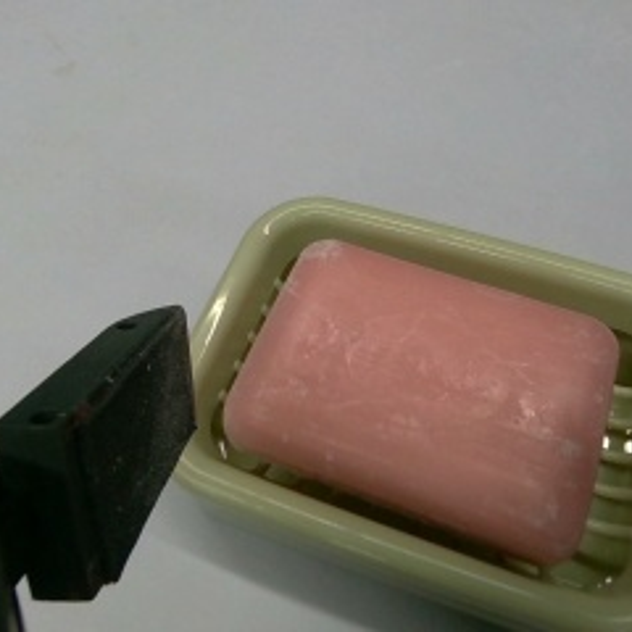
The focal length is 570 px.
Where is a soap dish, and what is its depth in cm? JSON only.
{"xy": [625, 585], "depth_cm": 11.3}
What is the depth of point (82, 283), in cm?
18.7
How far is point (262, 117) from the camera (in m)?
0.219
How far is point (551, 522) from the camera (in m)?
0.108
